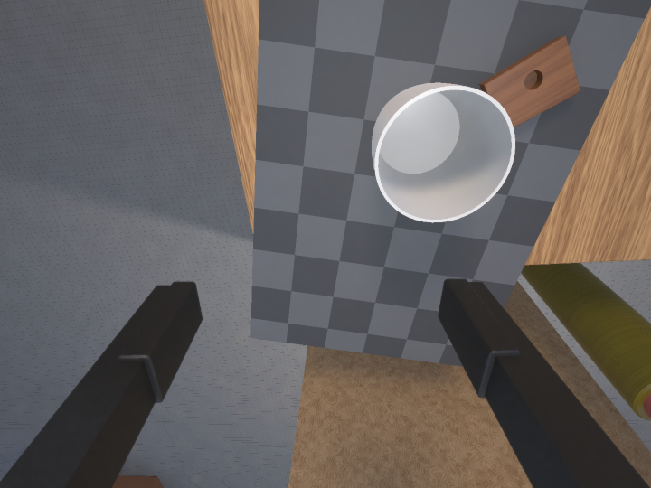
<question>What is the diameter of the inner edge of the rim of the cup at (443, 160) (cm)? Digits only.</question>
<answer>8</answer>
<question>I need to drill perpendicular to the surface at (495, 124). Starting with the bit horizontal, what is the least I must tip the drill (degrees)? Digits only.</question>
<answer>1</answer>
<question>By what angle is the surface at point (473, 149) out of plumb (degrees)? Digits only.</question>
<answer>5</answer>
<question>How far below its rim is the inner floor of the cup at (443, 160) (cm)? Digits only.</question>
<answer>9</answer>
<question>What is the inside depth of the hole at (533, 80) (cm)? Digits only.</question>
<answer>1</answer>
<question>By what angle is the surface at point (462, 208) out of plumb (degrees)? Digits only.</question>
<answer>1</answer>
